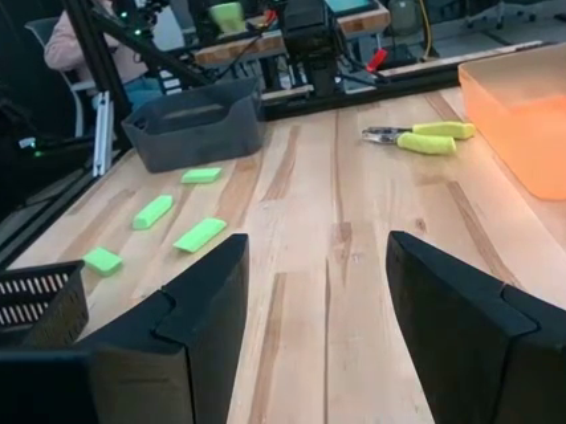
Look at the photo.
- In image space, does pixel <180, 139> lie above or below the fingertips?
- Pixel <180, 139> appears above the fingertips in the photo.
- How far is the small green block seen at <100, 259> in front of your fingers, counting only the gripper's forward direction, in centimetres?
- Approx. 28.3 centimetres.
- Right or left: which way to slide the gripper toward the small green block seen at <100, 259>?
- Pretty sure it's left.
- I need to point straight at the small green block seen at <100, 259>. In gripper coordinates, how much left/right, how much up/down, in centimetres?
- It's 19.8 centimetres left and 16.4 centimetres down in the gripper's frame.
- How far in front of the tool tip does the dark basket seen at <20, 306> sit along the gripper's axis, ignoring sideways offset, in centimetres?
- Looks like 21.1 centimetres.
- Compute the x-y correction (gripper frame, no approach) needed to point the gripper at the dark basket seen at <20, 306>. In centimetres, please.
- The in-plane displacement from the gripper axis to the dark basket seen at <20, 306> amounts to 23.8 centimetres left and 16.9 centimetres down.
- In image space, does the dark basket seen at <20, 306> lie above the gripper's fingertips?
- No.
